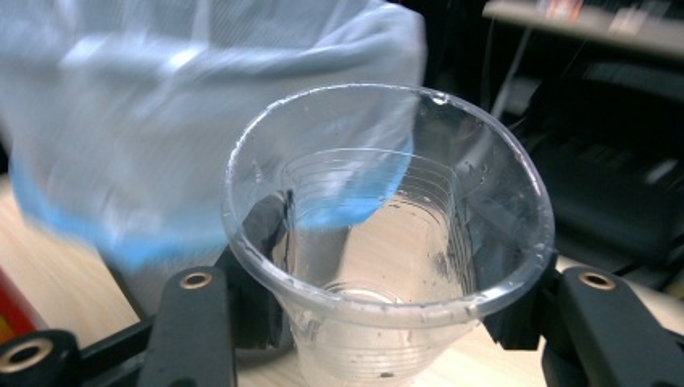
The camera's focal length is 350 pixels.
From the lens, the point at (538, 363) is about 31.3 cm away.
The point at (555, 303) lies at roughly 7.0 cm from the camera.
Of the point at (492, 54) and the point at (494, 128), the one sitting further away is the point at (492, 54).
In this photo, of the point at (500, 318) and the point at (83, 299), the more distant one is the point at (83, 299).
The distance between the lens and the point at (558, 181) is 88.0 cm.
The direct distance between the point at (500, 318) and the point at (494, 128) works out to 4.9 cm.
